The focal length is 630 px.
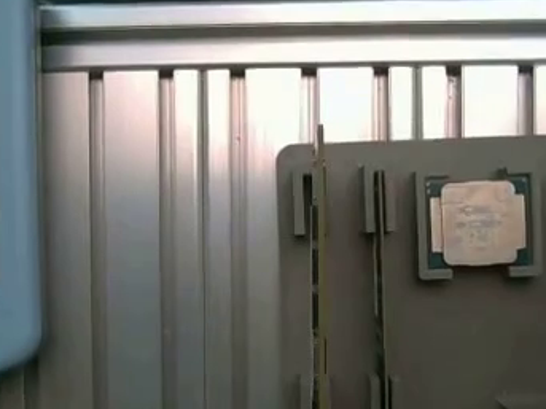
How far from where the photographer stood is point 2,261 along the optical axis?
0.317m

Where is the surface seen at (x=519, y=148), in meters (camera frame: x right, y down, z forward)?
(0.134, -0.030, 0.341)

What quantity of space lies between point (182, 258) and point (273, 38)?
0.133 meters

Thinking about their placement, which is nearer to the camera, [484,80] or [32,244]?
[32,244]

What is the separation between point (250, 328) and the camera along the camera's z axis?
0.345 m

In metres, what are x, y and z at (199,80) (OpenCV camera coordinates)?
(-0.041, -0.069, 0.359)

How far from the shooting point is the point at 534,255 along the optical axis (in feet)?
1.064

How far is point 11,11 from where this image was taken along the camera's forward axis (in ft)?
1.076

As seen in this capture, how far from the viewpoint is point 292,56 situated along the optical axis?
0.357 m

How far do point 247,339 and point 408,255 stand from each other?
3.93 inches

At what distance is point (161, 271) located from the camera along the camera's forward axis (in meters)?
0.350

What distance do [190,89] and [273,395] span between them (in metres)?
0.177

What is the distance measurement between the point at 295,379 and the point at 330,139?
134 millimetres

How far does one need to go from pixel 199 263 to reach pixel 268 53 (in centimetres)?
12.4

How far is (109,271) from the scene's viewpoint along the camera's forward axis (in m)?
0.351

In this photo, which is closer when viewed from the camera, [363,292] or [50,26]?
[363,292]

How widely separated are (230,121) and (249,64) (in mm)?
34

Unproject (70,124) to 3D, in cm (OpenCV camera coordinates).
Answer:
(-11.3, -4.4, 35.7)

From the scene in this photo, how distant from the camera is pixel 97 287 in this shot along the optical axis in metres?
0.351

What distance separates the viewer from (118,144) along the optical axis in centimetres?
35.6

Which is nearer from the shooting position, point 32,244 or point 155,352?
point 32,244
